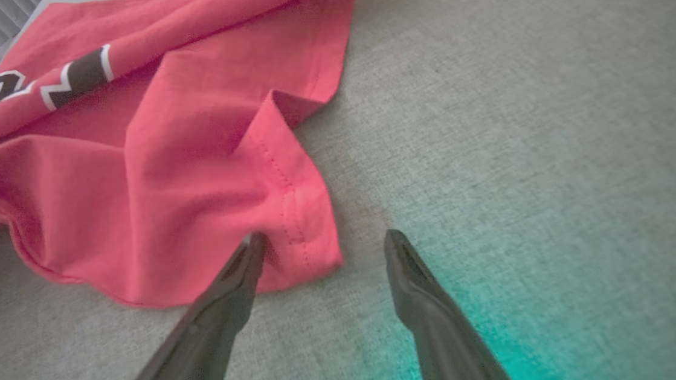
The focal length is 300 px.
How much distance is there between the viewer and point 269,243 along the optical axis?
0.338 feet

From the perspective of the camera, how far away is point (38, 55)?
15.0cm

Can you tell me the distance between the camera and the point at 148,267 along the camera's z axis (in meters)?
0.10

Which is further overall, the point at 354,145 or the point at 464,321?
the point at 354,145

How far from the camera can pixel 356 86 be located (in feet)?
0.48

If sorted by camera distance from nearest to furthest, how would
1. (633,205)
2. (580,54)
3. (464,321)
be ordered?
(464,321) < (633,205) < (580,54)

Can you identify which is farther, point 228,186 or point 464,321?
point 228,186

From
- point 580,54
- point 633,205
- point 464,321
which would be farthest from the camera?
point 580,54

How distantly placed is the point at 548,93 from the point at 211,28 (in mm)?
145

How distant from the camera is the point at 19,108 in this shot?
0.12m

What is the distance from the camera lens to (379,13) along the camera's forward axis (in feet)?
0.58

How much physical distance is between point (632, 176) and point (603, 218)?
19mm

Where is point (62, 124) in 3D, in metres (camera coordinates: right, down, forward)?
(-0.122, -0.029, 0.125)

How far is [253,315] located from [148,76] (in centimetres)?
11.6

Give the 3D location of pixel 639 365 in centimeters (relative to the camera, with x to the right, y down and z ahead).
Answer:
(8.5, 4.9, 7.9)

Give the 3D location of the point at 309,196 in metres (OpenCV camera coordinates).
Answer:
(-0.010, 0.002, 0.103)

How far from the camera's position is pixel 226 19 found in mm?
138

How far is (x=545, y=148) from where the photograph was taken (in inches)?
4.40

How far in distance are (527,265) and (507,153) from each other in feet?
0.14

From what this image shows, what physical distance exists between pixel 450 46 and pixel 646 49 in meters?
0.08

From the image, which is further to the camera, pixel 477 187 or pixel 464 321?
pixel 477 187

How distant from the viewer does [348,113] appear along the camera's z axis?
0.455 feet

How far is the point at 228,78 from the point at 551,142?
13.1 centimetres
